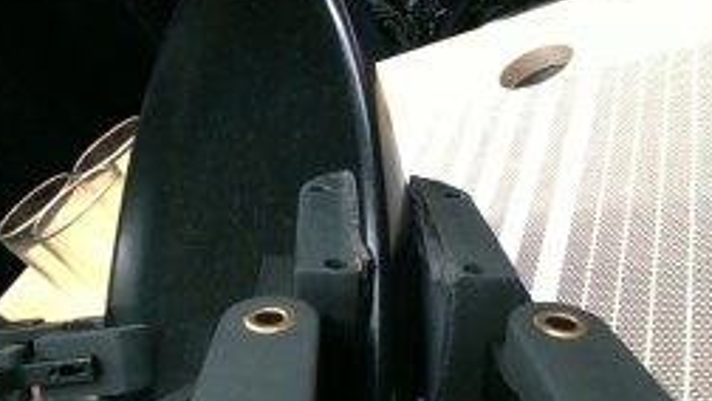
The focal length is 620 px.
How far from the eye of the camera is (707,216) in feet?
0.84

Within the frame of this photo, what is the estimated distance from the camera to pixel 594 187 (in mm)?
300

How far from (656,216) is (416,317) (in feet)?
0.72

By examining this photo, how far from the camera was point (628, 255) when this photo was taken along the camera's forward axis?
26.0cm

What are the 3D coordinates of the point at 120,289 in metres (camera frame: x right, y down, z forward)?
(-0.102, 0.038, 0.259)

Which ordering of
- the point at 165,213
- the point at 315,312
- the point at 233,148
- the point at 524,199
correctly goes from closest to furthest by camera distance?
the point at 315,312
the point at 233,148
the point at 165,213
the point at 524,199

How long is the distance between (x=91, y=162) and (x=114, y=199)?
90 millimetres

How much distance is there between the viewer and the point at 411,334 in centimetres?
8.6

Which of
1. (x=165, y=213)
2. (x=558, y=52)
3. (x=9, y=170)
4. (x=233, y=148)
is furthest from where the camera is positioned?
(x=9, y=170)

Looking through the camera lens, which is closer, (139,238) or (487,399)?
(487,399)

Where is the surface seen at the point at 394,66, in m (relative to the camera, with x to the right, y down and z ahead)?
(0.033, -0.116, 0.536)

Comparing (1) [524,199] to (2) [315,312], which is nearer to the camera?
(2) [315,312]

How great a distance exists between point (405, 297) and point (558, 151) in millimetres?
271

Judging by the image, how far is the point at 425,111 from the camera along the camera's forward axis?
44.8 centimetres

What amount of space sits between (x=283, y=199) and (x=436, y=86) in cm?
30.7

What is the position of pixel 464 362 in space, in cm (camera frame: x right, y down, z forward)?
(1.4, 2.0, 7.8)

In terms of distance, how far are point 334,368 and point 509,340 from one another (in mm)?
22

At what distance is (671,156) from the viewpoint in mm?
290

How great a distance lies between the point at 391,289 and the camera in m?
0.09

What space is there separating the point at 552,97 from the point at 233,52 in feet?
0.75

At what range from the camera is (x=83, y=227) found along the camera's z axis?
0.33 m

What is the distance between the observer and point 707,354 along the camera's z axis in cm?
21.4

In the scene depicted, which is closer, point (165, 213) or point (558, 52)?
point (165, 213)
